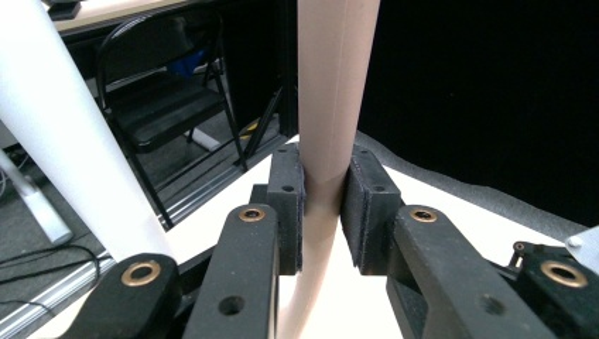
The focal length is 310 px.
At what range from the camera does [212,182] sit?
144.1cm

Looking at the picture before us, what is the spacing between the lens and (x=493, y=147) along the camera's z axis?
45.94 inches

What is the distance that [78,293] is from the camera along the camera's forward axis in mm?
1052

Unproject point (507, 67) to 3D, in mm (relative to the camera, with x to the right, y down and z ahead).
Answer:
(685, -332, 988)

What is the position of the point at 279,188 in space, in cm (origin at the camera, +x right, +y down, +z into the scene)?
(-0.5, 0.5, 8.3)

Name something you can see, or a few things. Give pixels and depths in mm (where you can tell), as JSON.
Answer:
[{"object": "handle", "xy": [332, 92], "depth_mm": 75}, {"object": "white post", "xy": [67, 134]}]

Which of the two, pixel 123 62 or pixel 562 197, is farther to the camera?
pixel 562 197

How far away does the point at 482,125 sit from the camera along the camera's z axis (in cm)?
113.8

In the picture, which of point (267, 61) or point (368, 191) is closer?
point (368, 191)

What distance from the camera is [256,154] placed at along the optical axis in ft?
5.242

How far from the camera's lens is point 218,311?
49 millimetres

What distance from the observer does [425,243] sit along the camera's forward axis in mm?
65

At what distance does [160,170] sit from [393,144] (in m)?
1.129

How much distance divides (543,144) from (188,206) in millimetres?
1384

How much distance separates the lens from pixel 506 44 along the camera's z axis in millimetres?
956

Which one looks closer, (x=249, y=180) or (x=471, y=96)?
(x=249, y=180)

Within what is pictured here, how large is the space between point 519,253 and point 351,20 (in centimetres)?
26.9

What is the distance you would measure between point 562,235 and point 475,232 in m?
1.039
